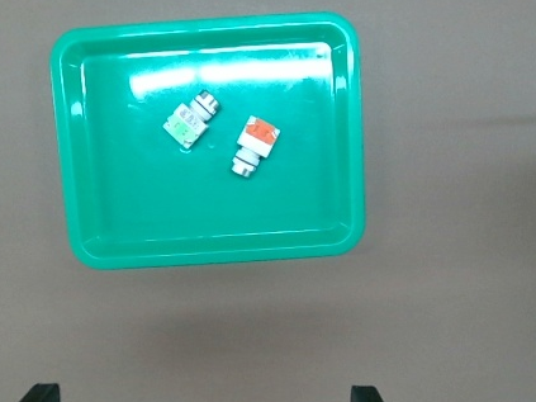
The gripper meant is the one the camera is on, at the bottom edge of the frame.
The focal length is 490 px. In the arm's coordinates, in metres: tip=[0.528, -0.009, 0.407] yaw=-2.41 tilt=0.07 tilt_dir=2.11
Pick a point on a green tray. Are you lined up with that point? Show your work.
Green tray: pixel (151, 202)
Where the gripper would land: (234, 209)
Error right in the image ≈ -0.097 m
Error up in the image ≈ 0.010 m
Image right, in the arm's axes = (cos(yaw), sin(yaw)) = (cos(-2.41), sin(-2.41)) = (-0.744, -0.668)
Image up, in the arm's axes = (-sin(yaw), cos(yaw)) = (0.668, -0.744)
Move = error right × image right + error up × image up = -0.097 × (-0.744, -0.668) + 0.010 × (0.668, -0.744) = (0.079, 0.057) m
Target = tip + move = (0.528, -0.009) + (0.079, 0.057) = (0.607, 0.048) m
Distance to move = √(0.079² + 0.057²) = 0.097 m
Lined up (within 0.02 m)? 0.097 ≥ 0.02, so no
